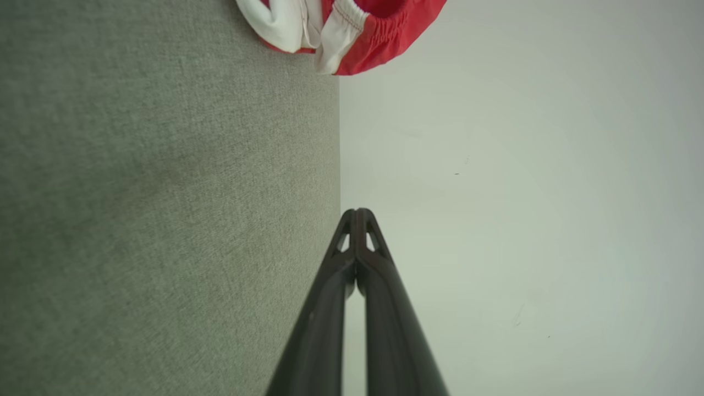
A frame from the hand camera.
What is the direct line distance between the surface at (71, 146) and the surface at (350, 145)?
52.7 cm
How far are the surface at (186, 235) and the surface at (248, 55) from each other?
11.3 cm
The surface at (350, 145) is how far from the camera?
58.6 cm
camera to the surface at (186, 235) longer than camera to the surface at (71, 146)?
Yes
i need the depth for the surface at (193, 192)
13.3 cm
Distance of the surface at (562, 75) from the lens?
44.7 cm
Estimate the camera's range to the surface at (248, 55).
16.1 cm
The surface at (648, 180) is how far from the surface at (562, 75)?
25.8 cm
